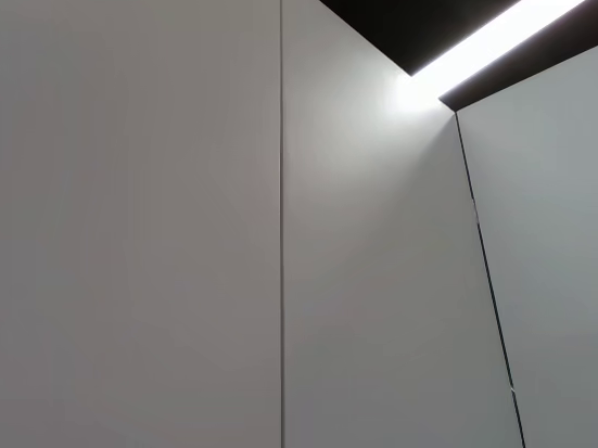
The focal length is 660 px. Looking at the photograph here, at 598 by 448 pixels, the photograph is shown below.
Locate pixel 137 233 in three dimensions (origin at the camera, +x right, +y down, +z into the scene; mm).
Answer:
(-121, 7, 496)

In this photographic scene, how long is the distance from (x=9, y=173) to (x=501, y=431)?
2.157ft

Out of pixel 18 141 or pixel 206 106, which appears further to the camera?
pixel 206 106

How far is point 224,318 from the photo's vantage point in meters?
0.531

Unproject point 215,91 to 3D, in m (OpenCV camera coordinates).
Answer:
(-0.079, -0.126, 0.632)

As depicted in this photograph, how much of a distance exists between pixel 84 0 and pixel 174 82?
9.7 cm

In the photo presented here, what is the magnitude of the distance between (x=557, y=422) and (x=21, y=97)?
0.725 meters

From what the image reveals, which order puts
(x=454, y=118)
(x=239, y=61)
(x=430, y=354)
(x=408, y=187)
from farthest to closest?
1. (x=454, y=118)
2. (x=408, y=187)
3. (x=430, y=354)
4. (x=239, y=61)

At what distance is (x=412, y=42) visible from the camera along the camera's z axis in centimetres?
304.7

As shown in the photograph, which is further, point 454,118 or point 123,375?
point 454,118

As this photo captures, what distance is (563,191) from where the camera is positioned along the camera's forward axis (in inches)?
36.46

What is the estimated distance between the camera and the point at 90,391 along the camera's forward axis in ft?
1.382

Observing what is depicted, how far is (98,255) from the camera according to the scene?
0.462 m

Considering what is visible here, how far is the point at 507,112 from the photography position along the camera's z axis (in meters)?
1.039

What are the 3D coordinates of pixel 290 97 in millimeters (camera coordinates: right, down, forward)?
(-10, -141, 734)

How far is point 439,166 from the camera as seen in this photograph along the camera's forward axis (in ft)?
3.231

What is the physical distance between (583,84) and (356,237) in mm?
462

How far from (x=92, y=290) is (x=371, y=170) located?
0.449 meters

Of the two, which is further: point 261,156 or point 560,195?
point 560,195

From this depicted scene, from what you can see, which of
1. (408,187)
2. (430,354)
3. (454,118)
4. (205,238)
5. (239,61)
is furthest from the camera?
(454,118)

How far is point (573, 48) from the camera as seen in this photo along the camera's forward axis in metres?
2.736

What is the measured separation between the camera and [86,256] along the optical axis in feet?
1.491

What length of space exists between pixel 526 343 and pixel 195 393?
22.59 inches
